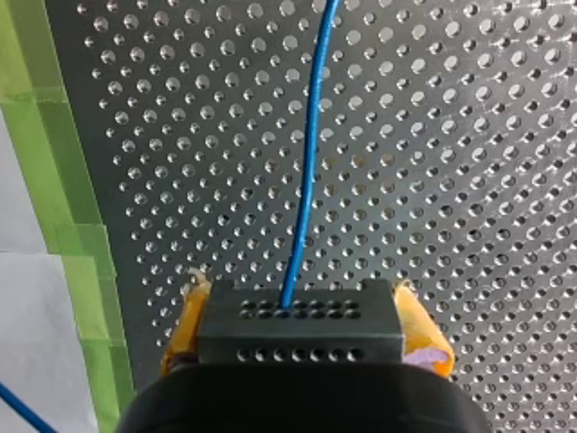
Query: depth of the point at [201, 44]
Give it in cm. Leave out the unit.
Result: 35.2
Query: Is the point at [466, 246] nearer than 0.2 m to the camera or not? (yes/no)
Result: No
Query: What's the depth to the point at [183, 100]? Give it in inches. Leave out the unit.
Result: 14.5
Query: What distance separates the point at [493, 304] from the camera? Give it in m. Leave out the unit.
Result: 0.412
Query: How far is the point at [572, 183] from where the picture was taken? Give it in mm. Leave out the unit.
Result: 368
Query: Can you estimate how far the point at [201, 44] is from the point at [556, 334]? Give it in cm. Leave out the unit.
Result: 33.7
